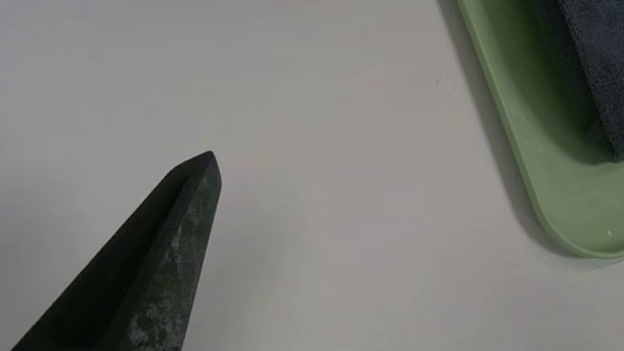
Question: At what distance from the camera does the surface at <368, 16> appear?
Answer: 0.314 meters.

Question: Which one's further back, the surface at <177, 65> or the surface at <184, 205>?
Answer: The surface at <177, 65>.

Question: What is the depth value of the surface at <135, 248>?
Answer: 0.098 meters.

